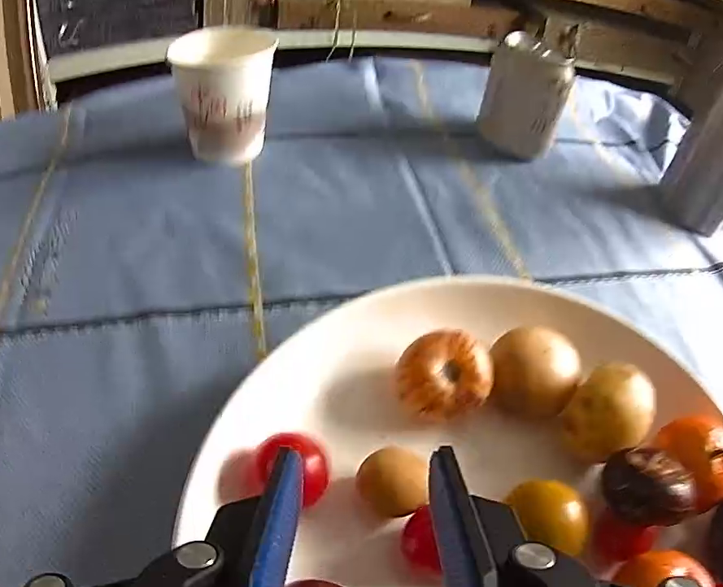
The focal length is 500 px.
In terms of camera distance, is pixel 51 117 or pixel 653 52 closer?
pixel 51 117

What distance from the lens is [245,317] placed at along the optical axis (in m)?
0.25

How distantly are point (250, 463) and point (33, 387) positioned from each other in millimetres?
129

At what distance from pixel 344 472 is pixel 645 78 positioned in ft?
5.06

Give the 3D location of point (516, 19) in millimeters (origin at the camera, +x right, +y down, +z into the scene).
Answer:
(402, -729, 1135)

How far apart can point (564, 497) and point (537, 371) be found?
60 millimetres

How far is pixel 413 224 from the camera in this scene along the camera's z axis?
0.31 meters

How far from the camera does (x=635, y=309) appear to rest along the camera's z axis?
28.2 centimetres

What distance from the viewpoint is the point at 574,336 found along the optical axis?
0.749 ft

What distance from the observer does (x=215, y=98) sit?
291mm

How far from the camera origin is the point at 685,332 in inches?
10.82

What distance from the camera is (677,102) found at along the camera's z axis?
137.2 cm

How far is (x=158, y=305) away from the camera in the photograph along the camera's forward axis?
0.815 ft

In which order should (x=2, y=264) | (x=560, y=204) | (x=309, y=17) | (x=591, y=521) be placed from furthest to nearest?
(x=309, y=17) → (x=560, y=204) → (x=2, y=264) → (x=591, y=521)

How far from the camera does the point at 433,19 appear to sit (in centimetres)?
109.6

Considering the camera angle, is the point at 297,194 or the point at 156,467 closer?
the point at 156,467

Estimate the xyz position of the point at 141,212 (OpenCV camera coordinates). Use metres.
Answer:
(-0.140, -0.054, 0.296)

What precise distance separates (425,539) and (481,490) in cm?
4.8

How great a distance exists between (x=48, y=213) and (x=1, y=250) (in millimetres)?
43

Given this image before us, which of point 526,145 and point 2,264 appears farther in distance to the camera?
point 526,145

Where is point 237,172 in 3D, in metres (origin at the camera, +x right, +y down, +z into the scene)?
(-0.084, -0.084, 0.330)

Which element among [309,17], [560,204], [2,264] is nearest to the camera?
[2,264]

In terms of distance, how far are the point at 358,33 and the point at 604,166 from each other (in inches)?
34.86
